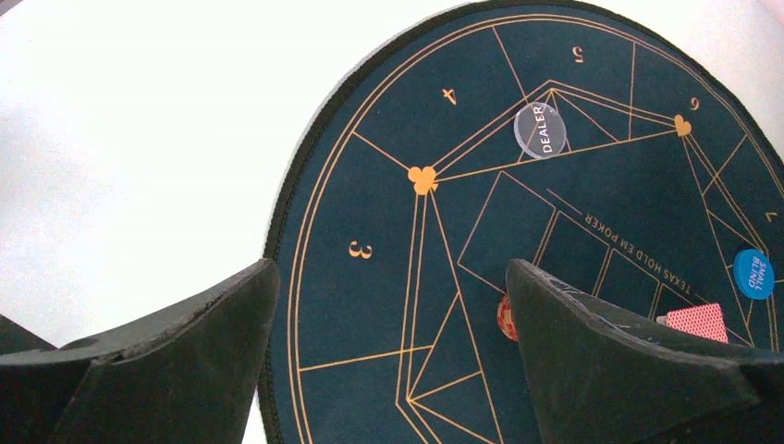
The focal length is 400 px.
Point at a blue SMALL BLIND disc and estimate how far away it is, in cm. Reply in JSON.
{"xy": [753, 274], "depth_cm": 39.3}
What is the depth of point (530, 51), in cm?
35.7
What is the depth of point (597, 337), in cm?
8.3
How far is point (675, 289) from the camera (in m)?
0.364
